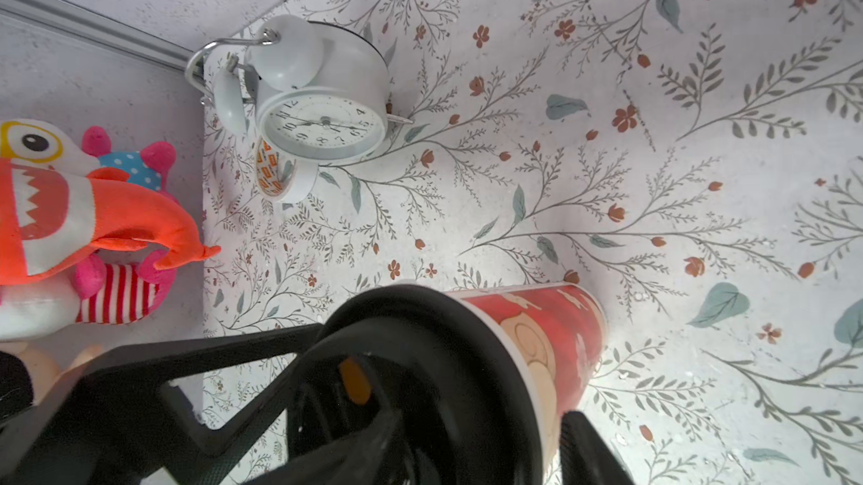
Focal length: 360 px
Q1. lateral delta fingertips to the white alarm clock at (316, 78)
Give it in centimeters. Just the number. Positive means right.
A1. -12.2

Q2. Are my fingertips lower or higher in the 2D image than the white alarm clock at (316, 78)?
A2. lower

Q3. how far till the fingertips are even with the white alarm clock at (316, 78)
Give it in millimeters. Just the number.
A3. 214

